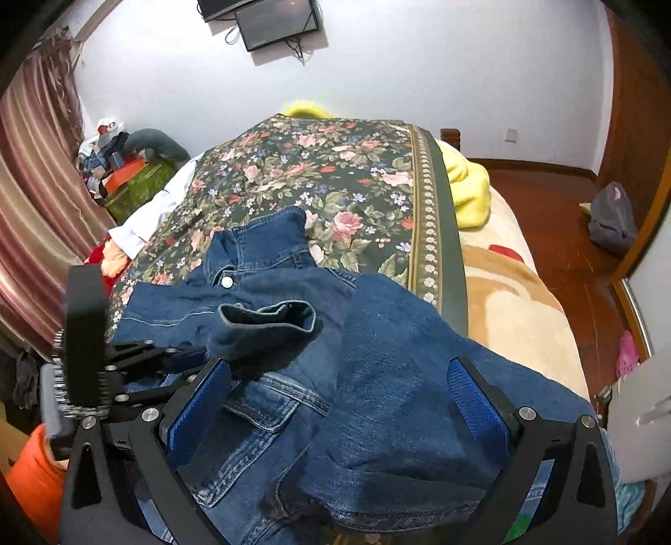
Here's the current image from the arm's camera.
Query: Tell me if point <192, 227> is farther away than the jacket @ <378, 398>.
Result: Yes.
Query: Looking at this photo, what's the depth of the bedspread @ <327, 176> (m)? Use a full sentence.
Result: Seen from the camera, the bedspread @ <327, 176> lies at a depth of 0.435 meters.
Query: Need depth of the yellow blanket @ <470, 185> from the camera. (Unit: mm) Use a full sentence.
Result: In this image, the depth of the yellow blanket @ <470, 185> is roughly 385 millimeters.
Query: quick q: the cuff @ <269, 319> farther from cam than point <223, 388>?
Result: Yes.
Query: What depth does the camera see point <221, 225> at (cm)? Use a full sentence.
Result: From where the picture was taken, point <221, 225> is about 46.1 centimeters away.
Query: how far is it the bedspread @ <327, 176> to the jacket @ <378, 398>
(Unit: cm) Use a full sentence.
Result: In the real scene, the bedspread @ <327, 176> and the jacket @ <378, 398> are separated by 39.7 centimeters, point to point.
